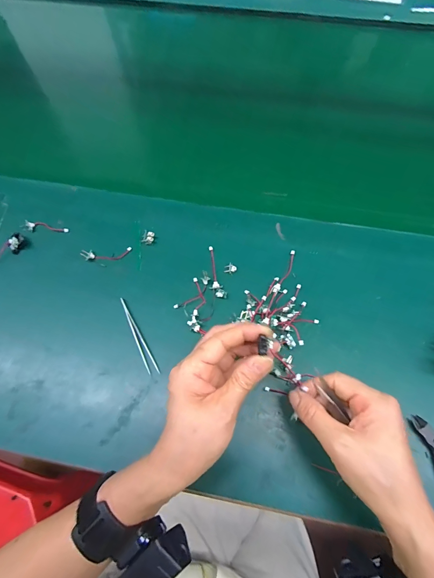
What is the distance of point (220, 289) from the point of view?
0.378 metres

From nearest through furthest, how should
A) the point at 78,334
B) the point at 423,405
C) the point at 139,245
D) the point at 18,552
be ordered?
the point at 18,552, the point at 423,405, the point at 78,334, the point at 139,245

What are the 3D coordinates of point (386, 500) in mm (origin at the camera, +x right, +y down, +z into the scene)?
(122, 152, 207)

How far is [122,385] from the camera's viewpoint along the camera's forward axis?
1.110 feet

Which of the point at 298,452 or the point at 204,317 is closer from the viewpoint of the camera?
the point at 298,452

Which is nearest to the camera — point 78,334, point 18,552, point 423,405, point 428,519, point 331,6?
point 428,519

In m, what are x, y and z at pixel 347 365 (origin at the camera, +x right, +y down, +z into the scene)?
(0.146, 0.087, 0.334)

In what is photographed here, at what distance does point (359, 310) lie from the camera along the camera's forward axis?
0.366 metres

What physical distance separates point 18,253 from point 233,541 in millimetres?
505

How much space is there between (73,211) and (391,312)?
445 mm

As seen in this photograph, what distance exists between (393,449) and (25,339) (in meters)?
0.392

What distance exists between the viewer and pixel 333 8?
762mm

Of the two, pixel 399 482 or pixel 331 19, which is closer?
pixel 399 482

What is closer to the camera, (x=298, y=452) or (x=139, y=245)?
(x=298, y=452)

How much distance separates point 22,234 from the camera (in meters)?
0.428

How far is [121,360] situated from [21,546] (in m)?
0.174

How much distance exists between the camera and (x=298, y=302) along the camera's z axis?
362 mm

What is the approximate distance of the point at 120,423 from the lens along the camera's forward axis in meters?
0.325

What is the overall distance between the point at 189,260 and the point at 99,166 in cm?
194.3

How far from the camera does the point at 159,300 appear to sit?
1.244ft

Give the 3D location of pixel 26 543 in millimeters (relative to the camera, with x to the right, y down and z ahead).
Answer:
(-159, 213, 250)

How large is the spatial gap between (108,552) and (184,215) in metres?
0.371

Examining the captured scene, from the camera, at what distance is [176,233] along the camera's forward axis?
42.3 centimetres
